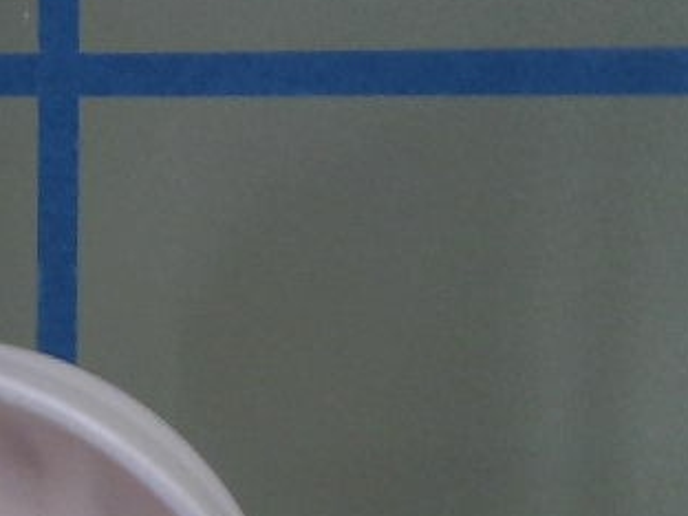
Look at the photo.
What is the direct line distance between the spot at (140, 210) and the spot at (638, 289) (millimetres)? Leave out the unit.
111

I'd like the distance from the camera to the spot at (351, 98). Report lengths in millimetres. Leave out the unit.
228

How far away from the viewer does the spot at (109, 265) sit (millimetres)? Leave out the unit.
234

From this vantage point, how far off is the spot at (140, 210) (millimetres)? Leave out the unit.
232

Tell me the distance from the camera to the spot at (479, 250). Report lengths in millimetres. Leave out the unit.
230

Quick one: depth of the spot at (607, 43) (millimetres)? Leave out the unit.
224

